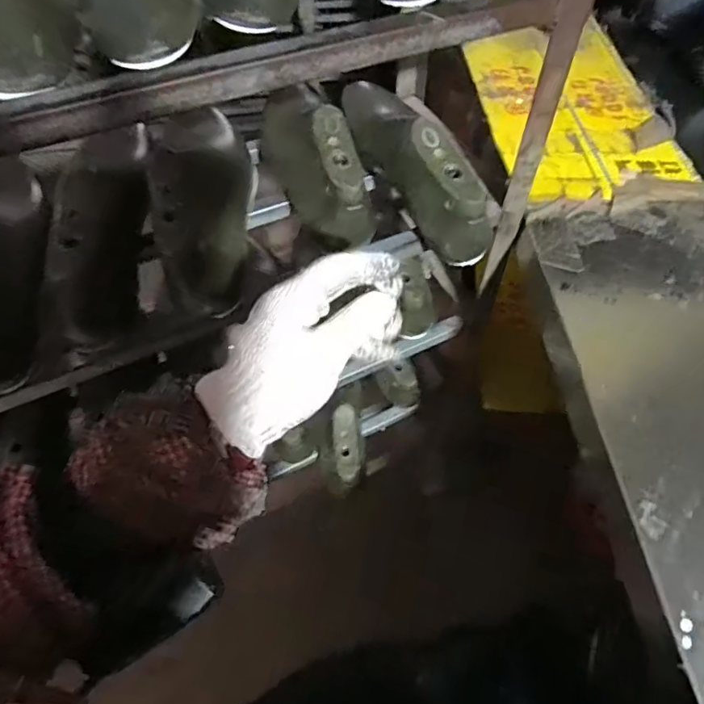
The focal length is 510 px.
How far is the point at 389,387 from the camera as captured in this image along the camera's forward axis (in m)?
0.810

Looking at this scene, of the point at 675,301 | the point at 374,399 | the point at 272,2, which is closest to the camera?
the point at 272,2

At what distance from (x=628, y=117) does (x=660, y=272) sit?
26.9cm

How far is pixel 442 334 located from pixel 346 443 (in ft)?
0.684

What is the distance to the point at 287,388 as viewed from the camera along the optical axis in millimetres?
303

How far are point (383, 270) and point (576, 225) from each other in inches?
11.89

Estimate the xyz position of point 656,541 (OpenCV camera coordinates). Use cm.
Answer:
(21.8, 13.2, 36.9)

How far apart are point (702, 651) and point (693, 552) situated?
0.194 feet

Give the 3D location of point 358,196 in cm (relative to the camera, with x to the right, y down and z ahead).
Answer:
(0.7, -13.4, 42.6)

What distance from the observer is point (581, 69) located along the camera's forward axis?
26.65 inches

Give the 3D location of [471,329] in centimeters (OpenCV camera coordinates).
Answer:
(16.4, -3.4, 68.8)

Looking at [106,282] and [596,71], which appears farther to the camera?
[596,71]

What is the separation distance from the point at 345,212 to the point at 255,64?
15.9cm

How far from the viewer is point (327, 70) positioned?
0.308 metres

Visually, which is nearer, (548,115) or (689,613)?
(689,613)

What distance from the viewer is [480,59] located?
0.677 m

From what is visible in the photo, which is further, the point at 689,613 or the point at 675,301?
the point at 675,301

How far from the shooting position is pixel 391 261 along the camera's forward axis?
1.109 ft

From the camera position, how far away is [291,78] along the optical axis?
0.300m

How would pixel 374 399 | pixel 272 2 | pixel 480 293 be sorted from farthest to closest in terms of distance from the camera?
pixel 374 399, pixel 480 293, pixel 272 2

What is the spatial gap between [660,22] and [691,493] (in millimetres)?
747

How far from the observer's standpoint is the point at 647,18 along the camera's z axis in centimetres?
73.8

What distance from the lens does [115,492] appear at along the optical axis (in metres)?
0.280
